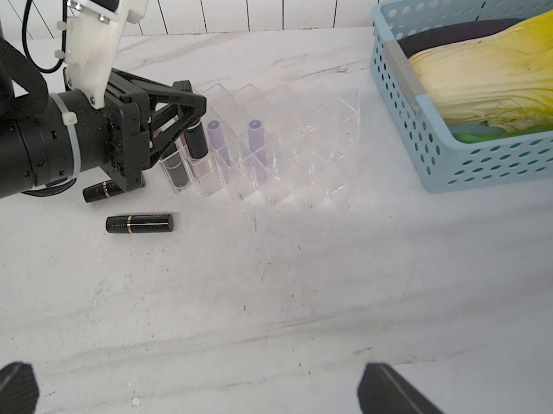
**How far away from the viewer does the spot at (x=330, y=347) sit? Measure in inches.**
Looks like 13 inches.

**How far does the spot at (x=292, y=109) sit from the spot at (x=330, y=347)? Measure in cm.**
Around 28 centimetres, point to point.

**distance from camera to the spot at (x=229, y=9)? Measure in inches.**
22 inches.

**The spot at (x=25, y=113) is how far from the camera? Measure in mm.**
Estimated at 171 millimetres.

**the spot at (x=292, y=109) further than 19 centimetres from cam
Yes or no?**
yes

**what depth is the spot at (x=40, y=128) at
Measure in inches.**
7 inches.

